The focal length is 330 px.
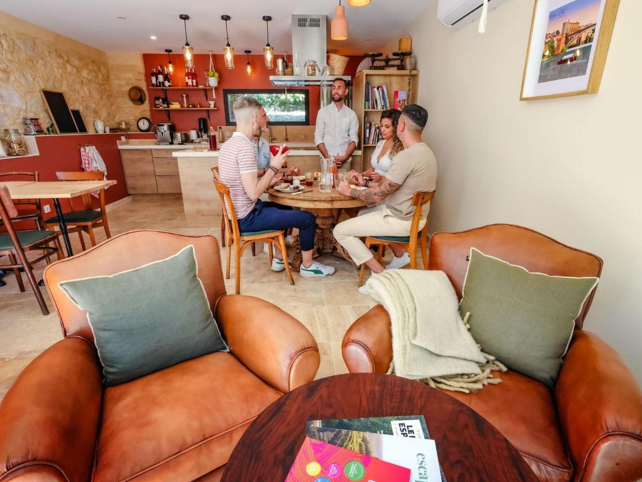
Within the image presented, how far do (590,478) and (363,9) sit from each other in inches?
179

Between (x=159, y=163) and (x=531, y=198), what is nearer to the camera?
(x=531, y=198)

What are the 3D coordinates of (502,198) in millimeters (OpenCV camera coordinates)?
(1323, -312, 2439)

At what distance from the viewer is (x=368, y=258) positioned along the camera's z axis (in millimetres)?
2562

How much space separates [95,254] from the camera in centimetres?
125

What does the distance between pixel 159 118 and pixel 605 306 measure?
718 cm

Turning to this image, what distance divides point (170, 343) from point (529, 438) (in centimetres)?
116

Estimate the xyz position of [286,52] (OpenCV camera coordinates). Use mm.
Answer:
(-633, -3431, 6120)

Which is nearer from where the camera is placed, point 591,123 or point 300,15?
point 591,123

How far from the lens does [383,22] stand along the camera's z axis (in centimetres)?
443

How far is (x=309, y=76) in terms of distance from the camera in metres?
4.32

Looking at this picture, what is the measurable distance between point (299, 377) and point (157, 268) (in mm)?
638

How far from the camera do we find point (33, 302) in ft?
8.46

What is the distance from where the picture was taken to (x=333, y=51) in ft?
19.4

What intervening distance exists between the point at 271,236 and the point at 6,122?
12.0ft

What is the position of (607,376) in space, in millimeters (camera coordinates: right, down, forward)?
(801, 378, 926)

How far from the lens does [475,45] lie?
2.80 metres

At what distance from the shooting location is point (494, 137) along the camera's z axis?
2.52 meters

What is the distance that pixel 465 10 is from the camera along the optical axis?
2657mm

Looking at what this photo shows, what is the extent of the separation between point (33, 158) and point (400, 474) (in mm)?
5127

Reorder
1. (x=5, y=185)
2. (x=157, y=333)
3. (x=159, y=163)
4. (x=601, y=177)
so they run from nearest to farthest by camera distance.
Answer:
(x=157, y=333) < (x=601, y=177) < (x=5, y=185) < (x=159, y=163)

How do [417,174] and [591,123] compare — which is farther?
[417,174]

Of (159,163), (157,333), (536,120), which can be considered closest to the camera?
(157,333)
